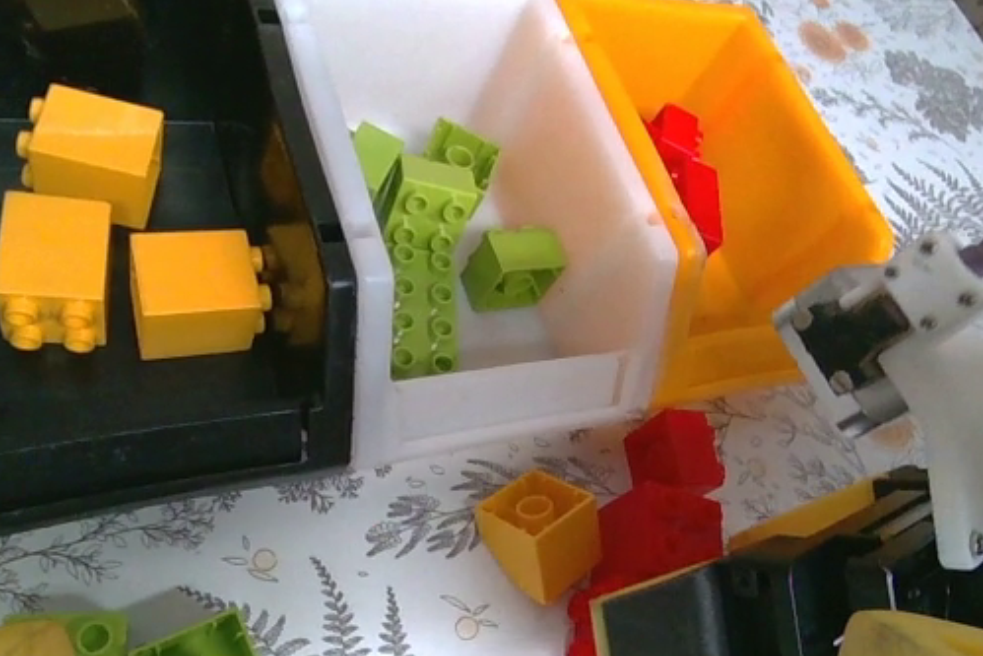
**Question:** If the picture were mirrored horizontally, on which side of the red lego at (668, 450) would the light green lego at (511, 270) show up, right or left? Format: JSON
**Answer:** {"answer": "right"}

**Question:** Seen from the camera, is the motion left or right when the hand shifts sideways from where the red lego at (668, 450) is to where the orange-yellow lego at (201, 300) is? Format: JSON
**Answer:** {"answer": "left"}

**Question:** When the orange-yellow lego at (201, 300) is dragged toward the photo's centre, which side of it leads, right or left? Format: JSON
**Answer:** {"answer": "right"}

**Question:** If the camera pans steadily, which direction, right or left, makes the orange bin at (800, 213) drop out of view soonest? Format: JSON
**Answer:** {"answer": "left"}

